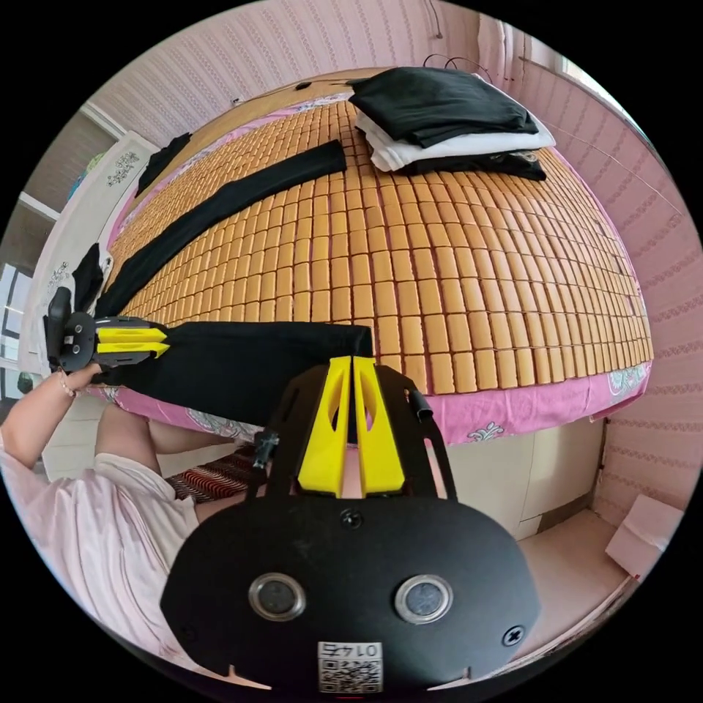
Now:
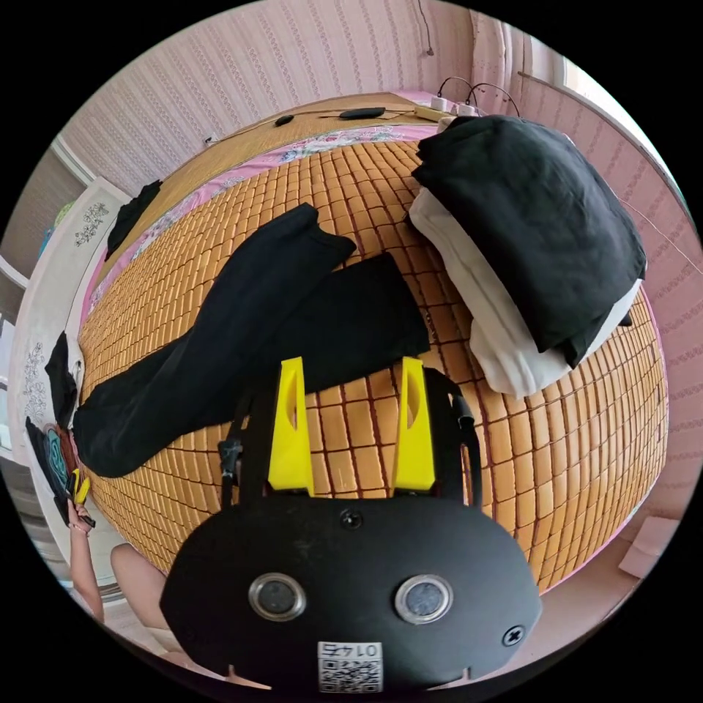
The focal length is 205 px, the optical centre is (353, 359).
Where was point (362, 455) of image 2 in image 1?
[304, 205]
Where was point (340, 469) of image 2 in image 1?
[290, 213]
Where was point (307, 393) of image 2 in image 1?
[284, 189]
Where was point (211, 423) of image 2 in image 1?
[225, 218]
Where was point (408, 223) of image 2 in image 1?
[359, 130]
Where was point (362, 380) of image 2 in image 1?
[313, 180]
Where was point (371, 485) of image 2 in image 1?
[305, 217]
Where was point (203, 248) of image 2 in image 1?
[237, 157]
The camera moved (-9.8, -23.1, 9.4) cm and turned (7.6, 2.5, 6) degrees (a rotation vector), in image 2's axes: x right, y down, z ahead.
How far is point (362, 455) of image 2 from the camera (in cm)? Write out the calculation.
Same point in image 1: (304, 205)
Lens distortion: too large to triangulate
Depth by eye ≈ 14.3 cm
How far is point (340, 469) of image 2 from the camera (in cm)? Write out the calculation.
Same point in image 1: (290, 213)
Lens distortion: too large to triangulate
Depth by eye ≈ 14.3 cm
